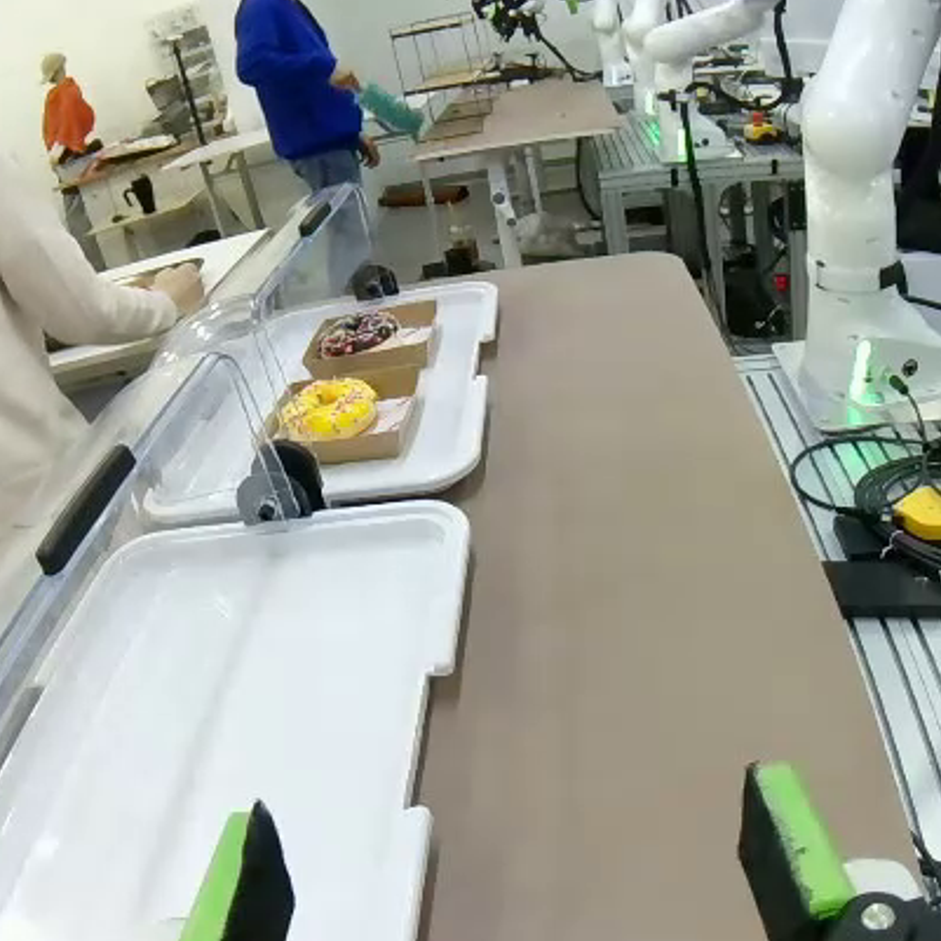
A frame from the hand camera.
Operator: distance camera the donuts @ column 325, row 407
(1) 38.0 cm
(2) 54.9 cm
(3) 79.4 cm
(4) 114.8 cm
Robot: 3
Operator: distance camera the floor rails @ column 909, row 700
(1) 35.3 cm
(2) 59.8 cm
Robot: 2
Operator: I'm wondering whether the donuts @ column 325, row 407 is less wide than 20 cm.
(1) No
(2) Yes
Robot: 2
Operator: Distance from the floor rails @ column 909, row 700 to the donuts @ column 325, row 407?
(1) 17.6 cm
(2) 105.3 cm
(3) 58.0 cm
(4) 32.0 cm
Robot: 3
